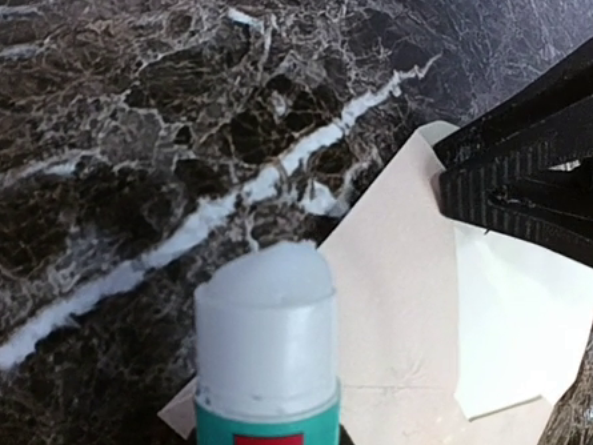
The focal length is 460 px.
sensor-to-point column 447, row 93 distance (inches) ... 6.5
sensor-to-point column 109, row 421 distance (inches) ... 3.4
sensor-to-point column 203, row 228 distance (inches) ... 4.0
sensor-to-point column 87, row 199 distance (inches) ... 3.5
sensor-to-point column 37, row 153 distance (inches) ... 3.2
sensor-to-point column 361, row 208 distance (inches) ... 5.1
